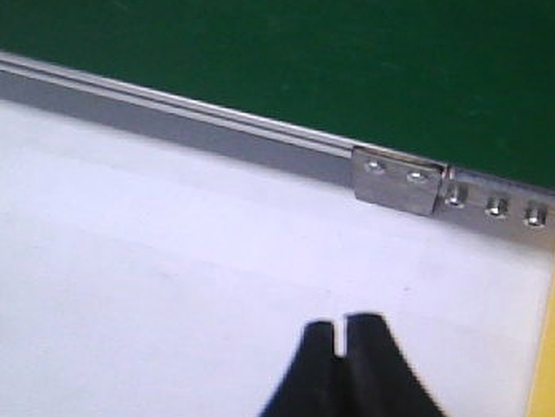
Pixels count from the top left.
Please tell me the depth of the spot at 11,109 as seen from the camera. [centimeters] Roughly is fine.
37 cm

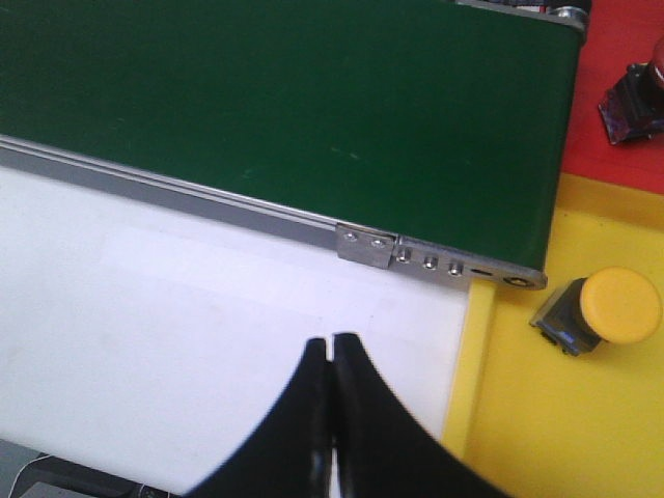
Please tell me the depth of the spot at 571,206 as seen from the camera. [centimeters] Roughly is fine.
34 cm

